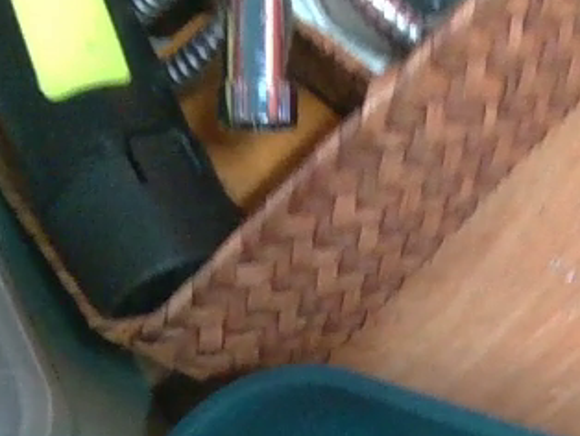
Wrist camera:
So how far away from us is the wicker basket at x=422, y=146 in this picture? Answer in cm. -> 22.8 cm.
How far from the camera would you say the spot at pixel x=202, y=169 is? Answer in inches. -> 8.7 in.
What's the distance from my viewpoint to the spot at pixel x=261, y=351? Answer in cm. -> 23.8 cm.
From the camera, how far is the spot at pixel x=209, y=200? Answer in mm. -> 216 mm.
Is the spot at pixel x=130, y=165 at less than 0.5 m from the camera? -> Yes.
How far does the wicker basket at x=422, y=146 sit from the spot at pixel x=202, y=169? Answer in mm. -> 68 mm.
